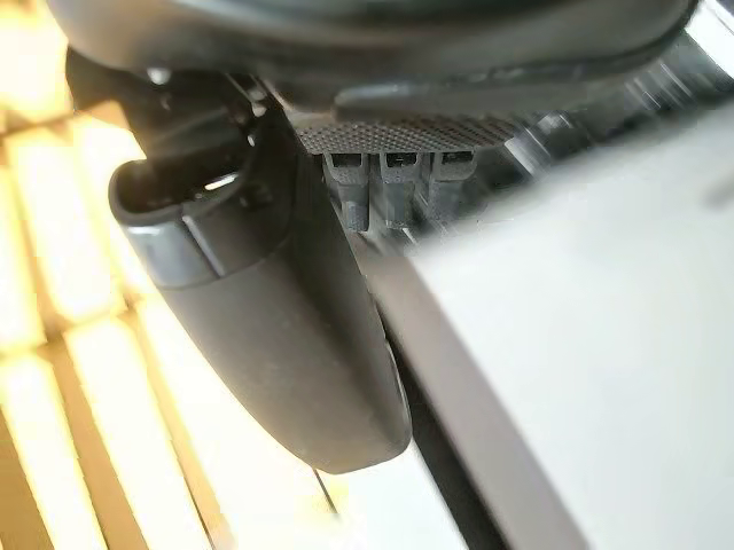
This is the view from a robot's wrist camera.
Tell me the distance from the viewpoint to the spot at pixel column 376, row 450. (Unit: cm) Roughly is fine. about 10 cm
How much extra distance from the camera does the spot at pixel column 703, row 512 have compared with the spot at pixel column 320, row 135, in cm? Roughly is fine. about 15 cm
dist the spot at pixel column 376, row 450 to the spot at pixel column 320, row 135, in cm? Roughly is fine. about 9 cm
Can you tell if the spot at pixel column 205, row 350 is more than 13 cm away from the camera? nope
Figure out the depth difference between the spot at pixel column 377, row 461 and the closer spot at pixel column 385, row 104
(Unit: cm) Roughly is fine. about 6 cm
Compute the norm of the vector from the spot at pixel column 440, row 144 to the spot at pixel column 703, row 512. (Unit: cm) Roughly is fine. about 32 cm
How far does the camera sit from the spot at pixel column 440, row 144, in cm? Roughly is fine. about 8 cm
